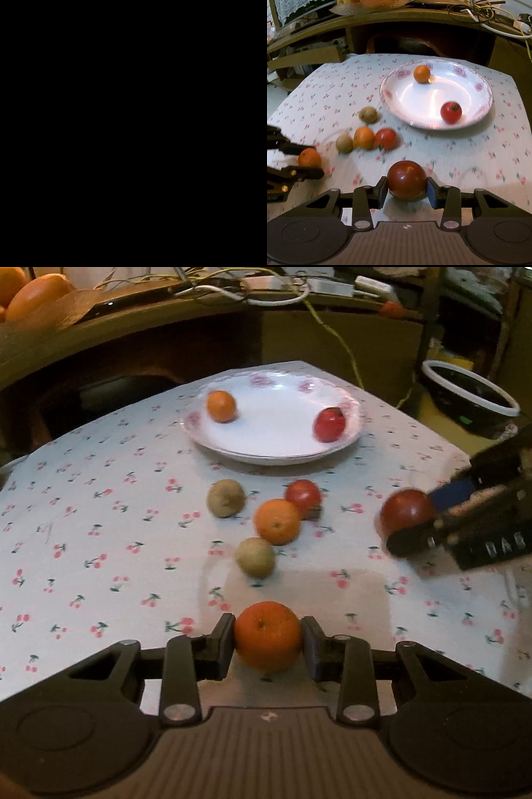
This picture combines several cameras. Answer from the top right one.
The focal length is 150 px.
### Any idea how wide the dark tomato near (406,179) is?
It measures about 35 millimetres.

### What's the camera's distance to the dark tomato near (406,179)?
Depth: 121 millimetres.

